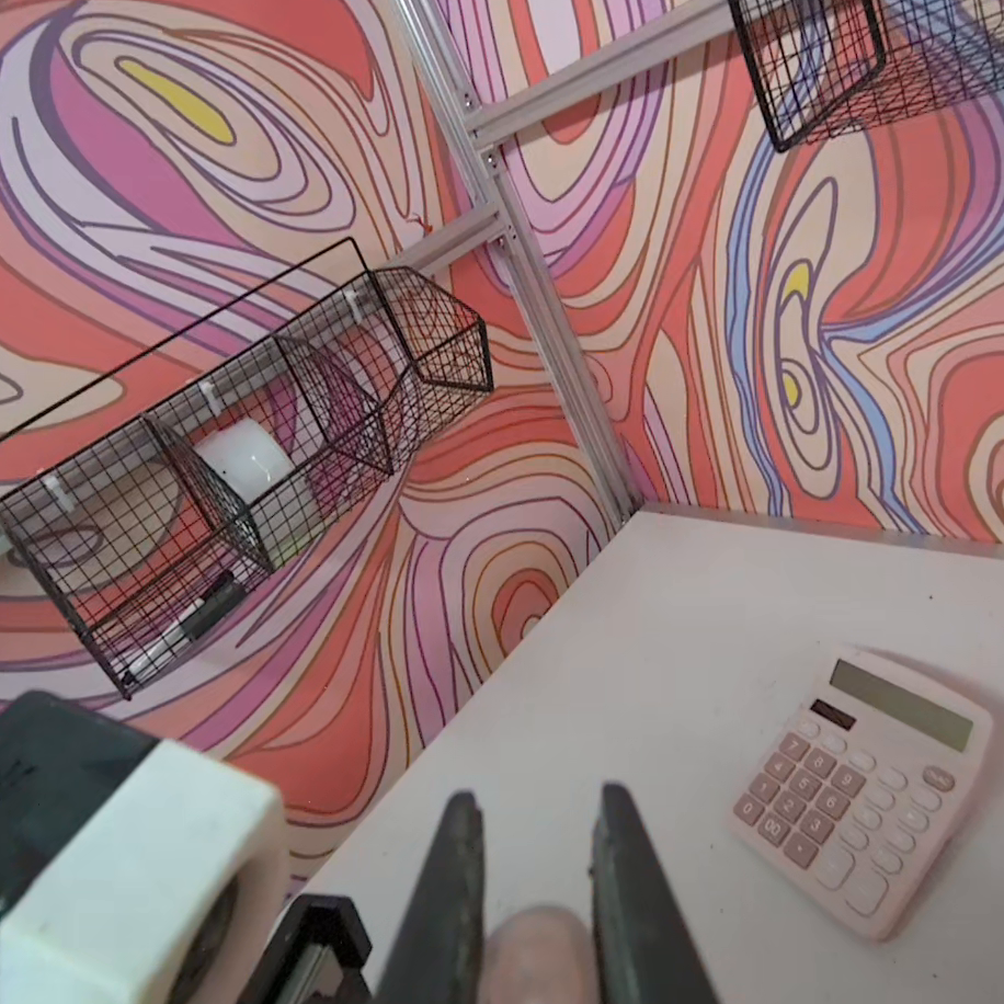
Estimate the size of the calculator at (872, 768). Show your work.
Physical size ≈ 14.8 cm
Edges: (801, 889), (927, 676)
Apparent size = sqrt((927 - 801)^2 + (889 - 676)^2) = 247 px
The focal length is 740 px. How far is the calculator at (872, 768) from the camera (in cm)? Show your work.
Depth = focal length * physical size / apparent size = 740 * 14.8 / 247 = 44.3 cm
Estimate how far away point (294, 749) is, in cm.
69.4
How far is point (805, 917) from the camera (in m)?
0.43
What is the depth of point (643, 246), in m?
0.75
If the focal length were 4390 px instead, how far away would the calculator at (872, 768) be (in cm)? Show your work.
Depth = focal length * physical size / apparent size = 4390 * 14.8 / 247 = 263.0 cm
